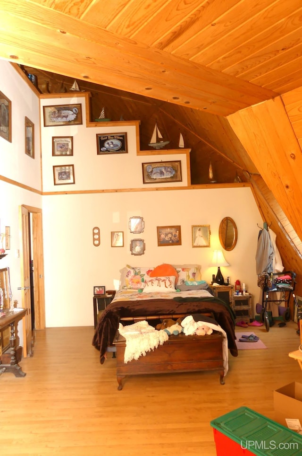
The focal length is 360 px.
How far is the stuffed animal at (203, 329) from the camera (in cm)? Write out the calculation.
Edge pixels: (195, 330), (212, 330)
Actual size parallel to the image plane ~ 18.3 cm
Size in the image = 212 - 195 = 17 px
Distance from the camera = focal length * actual size / size in the image = 360 * 18.3 / 17 = 387.5 cm
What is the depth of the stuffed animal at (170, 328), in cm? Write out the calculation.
Edge pixels: (158, 324), (179, 334)
Actual size parallel to the image plane ~ 26.0 cm
Size in the image = sqrt((179 - 158)**2 + (334 - 324)**2) = 23 px
Distance from the camera = focal length * actual size / size in the image = 360 * 26.0 / 23 = 407.0 cm
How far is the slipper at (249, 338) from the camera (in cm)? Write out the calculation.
Edge pixels: (238, 339), (259, 339)
Actual size parallel to the image plane ~ 29.3 cm
Size in the image = 259 - 238 = 21 px
Distance from the camera = focal length * actual size / size in the image = 360 * 29.3 / 21 = 502.3 cm
